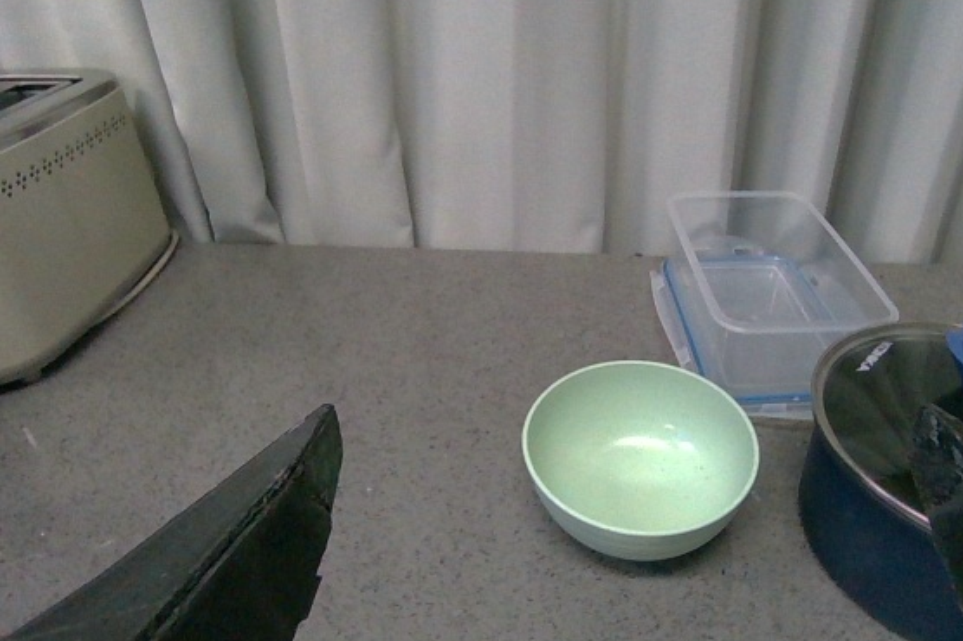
Measure the width of the green bowl from the image. [inches] -> 5.2 inches
what is distance between the green bowl at (641, 449) and the toaster at (87, 236)
[inches] -> 18.7 inches
